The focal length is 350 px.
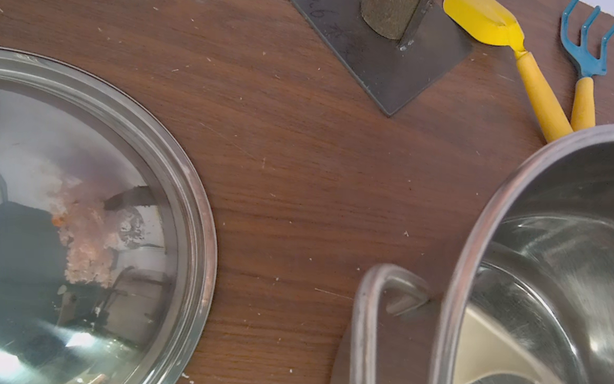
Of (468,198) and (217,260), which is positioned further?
(468,198)

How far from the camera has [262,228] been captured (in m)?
0.29

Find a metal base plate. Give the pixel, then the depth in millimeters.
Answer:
(345,5), 395 millimeters

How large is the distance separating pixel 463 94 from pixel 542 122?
0.09m

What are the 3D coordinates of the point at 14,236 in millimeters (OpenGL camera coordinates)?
(-179, -29, -247)

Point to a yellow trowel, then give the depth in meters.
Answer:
[487,19], 0.396 meters

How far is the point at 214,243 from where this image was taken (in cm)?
27.1

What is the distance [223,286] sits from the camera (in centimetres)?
26.5

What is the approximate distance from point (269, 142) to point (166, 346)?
6.72 inches

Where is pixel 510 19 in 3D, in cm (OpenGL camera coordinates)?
(23.1, 18.0, -39.6)

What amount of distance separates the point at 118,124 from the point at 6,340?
0.15 metres

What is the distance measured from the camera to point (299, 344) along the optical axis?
25.8 centimetres

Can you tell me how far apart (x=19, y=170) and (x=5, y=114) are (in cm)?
4.0

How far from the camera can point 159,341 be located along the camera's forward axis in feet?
0.78

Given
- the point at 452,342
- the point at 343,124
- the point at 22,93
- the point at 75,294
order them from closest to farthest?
the point at 452,342
the point at 75,294
the point at 22,93
the point at 343,124

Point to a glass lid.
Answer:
(18, 262)

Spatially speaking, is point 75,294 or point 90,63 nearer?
point 75,294

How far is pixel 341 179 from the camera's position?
32.4cm

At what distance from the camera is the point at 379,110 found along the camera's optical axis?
36.4 cm

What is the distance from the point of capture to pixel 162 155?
0.29 metres
